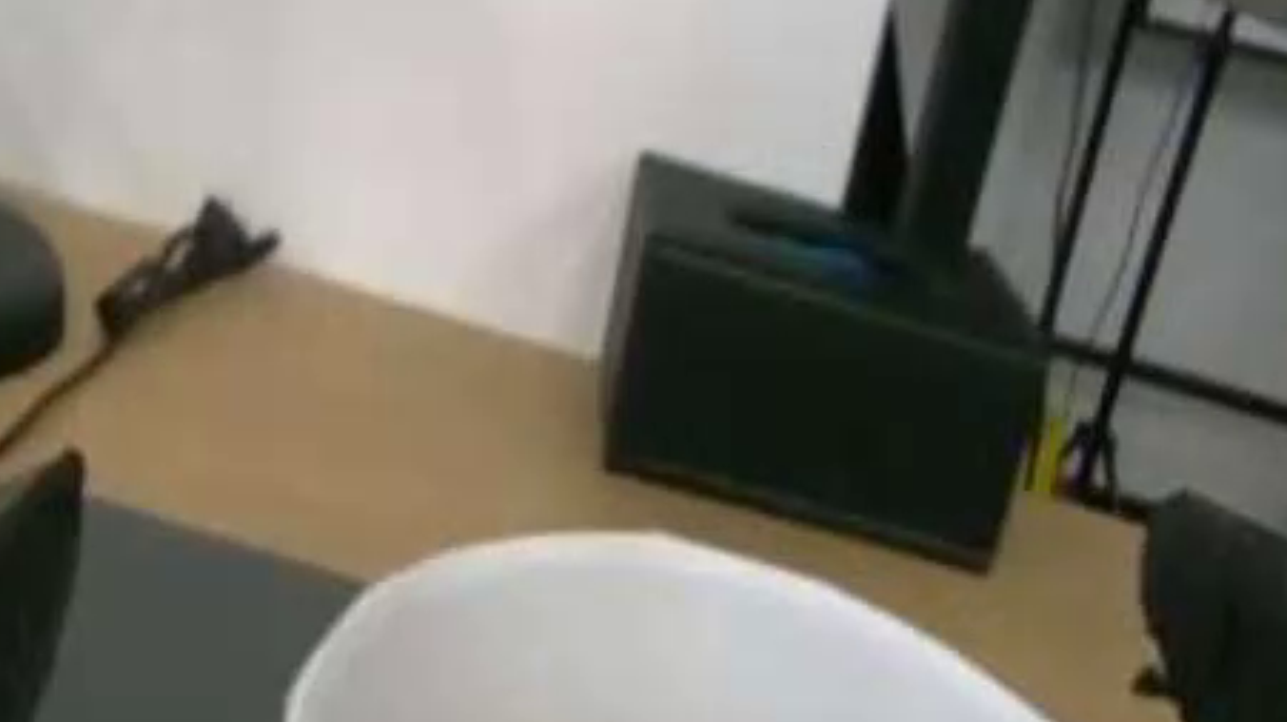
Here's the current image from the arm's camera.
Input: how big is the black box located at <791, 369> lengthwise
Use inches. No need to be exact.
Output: 8 in
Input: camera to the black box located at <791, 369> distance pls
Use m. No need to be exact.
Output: 0.66 m
